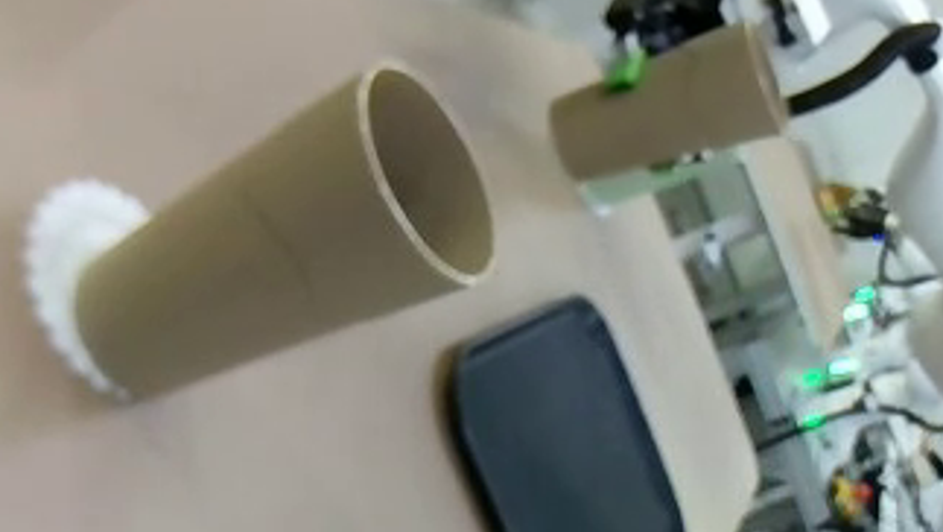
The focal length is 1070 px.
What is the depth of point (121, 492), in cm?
39.3
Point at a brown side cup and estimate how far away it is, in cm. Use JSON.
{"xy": [348, 220], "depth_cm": 33.9}
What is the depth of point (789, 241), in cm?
260.0
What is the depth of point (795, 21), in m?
0.787
